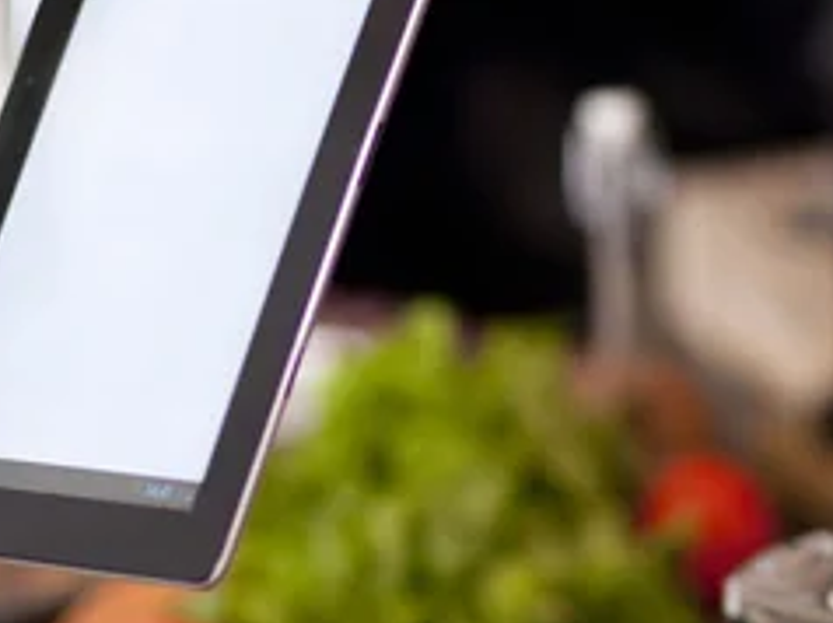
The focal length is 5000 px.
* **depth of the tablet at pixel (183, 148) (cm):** 158
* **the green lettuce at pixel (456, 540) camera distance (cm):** 210
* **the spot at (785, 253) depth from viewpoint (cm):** 269
